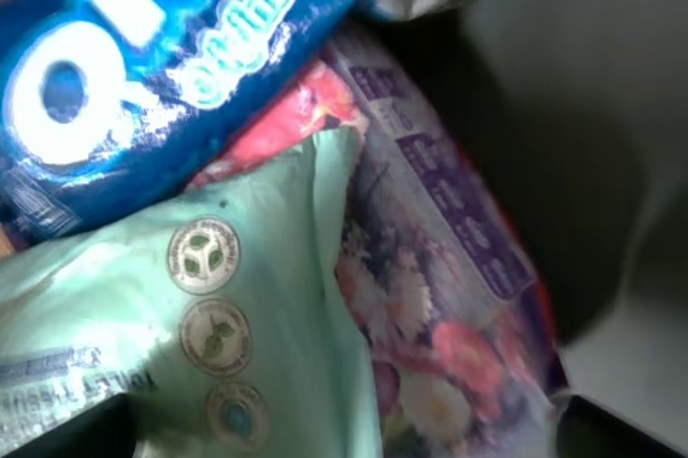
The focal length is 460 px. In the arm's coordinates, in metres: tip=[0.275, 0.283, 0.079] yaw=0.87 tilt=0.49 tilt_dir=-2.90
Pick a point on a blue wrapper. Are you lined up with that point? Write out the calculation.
Blue wrapper: pixel (71, 101)
Where the gripper would land: (340, 420)
Gap right in the picture ≈ -0.053 m
Gap up in the picture ≈ 0.064 m
Picture right, in the arm's axes = (cos(yaw), sin(yaw)) = (cos(0.87), sin(0.87)) = (0.645, 0.764)
Picture up, in the arm's axes = (-sin(yaw), cos(yaw)) = (-0.764, 0.645)
Move = gap right × picture right + gap up × picture up = -0.053 × (0.645, 0.764) + 0.064 × (-0.764, 0.645) = (-0.083, 0.001) m
Target = tip + move = (0.275, 0.283) + (-0.083, 0.001) = (0.192, 0.284) m
Length of the move = √((-0.083)² + 0.001²) = 0.083 m
Lined up (within 0.02 m)? 0.083 ≥ 0.02, so no
